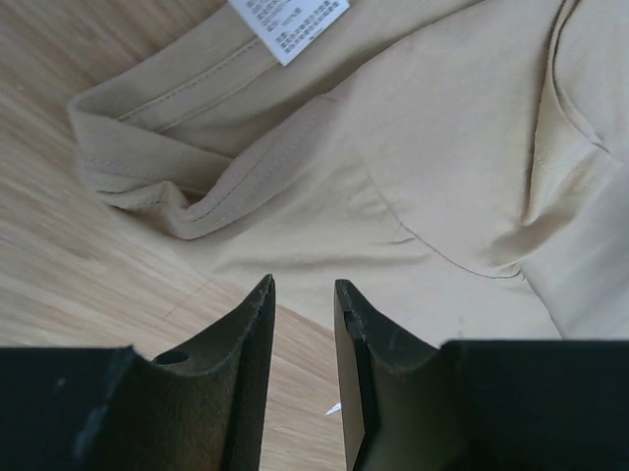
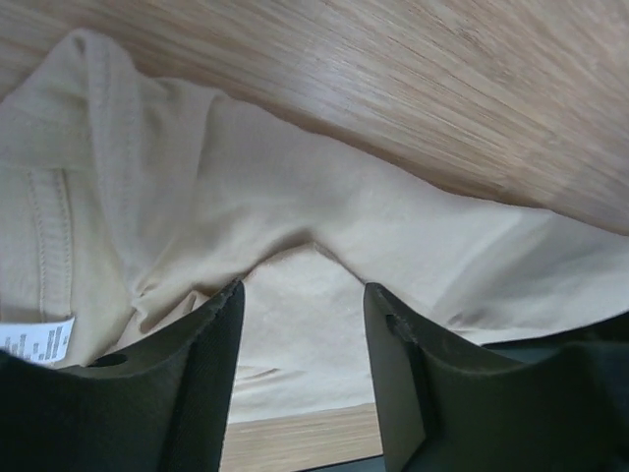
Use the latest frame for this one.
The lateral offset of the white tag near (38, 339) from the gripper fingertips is 115 mm left.
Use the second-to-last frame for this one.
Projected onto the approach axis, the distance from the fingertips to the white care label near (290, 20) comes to 59 mm.
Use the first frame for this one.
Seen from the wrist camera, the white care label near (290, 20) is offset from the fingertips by 5 mm left.
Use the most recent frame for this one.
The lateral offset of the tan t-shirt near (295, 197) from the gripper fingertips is 4 mm left.
